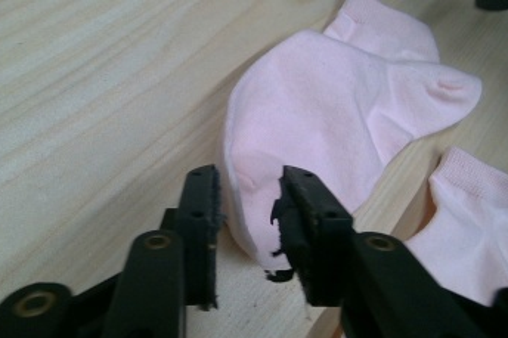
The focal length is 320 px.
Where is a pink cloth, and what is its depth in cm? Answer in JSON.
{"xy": [349, 92], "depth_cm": 14.8}
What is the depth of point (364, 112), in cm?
15.9
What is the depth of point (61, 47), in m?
0.13
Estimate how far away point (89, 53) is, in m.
0.13
